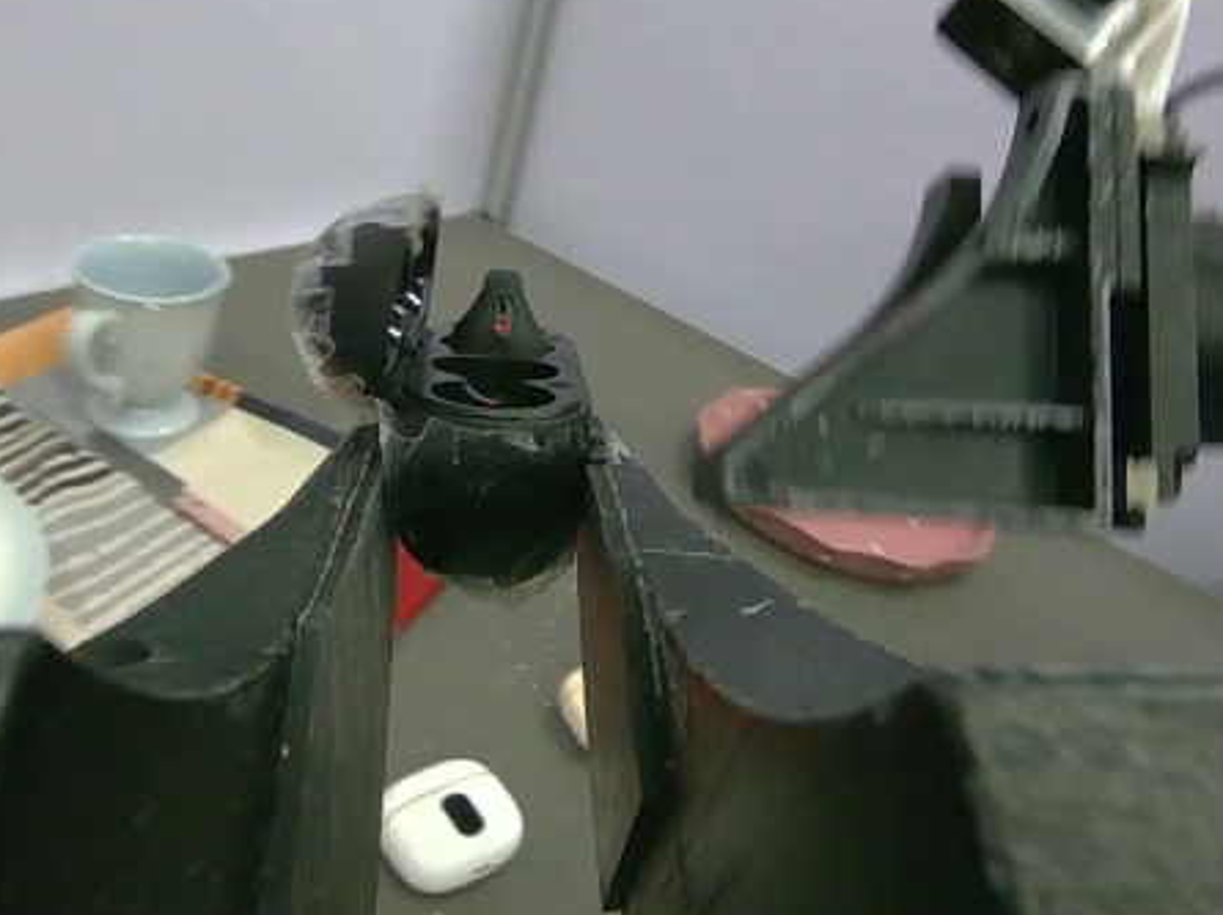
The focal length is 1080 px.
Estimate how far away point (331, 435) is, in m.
0.626
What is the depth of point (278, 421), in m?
0.642
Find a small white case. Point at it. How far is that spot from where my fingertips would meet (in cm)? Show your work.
Where the fingertips would meet: at (488, 450), depth ≈ 14.9 cm
Small white case: at (452, 820), depth ≈ 39.6 cm
Ahead = object depth - fingertip depth = 39.6 - 14.9 = 24.7 cm
Right of the fingertips ≈ -1.2 cm
Down from the fingertips ≈ 16.9 cm
Distance = sqrt(ahead^2 + right^2 + down^2) = sqrt(24.7^2 + (-1.2)^2 + 16.9^2) = 30.0 cm
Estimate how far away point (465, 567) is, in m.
0.124
